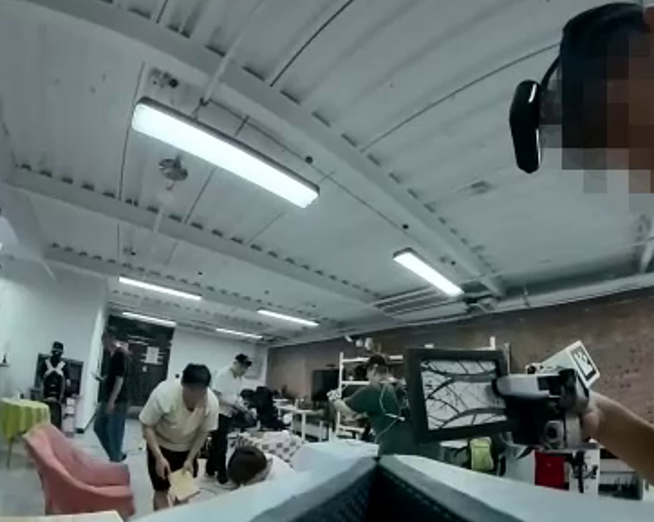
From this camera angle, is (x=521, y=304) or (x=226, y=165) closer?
(x=226, y=165)

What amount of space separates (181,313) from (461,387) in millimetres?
5441

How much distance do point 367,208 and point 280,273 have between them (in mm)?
1557

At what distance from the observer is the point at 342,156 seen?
1.81 meters

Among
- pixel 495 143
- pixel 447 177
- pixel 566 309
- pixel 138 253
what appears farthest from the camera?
pixel 138 253

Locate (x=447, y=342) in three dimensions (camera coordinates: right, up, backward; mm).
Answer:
(1954, -1285, -4018)

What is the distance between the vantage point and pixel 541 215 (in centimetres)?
214.6

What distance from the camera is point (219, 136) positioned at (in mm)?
1522

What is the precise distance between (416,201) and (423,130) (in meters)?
0.70

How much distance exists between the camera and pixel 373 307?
4519 millimetres

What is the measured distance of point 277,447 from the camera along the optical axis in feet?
8.57

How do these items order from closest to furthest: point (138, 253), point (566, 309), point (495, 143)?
point (495, 143), point (566, 309), point (138, 253)

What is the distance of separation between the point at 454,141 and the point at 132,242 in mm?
3888

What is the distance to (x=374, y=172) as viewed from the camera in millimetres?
2001

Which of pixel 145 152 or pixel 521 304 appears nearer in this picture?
pixel 145 152

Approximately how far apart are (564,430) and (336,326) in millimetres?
5007

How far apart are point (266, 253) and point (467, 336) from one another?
323.1 cm

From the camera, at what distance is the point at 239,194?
2.54 meters

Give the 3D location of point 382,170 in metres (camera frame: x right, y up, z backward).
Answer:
(0.402, 0.699, -2.074)

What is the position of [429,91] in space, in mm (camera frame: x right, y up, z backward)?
(550, 1018, -1467)

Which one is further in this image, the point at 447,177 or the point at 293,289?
the point at 293,289

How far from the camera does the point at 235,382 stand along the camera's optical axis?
120.89 inches

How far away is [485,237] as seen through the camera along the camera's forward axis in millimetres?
2628
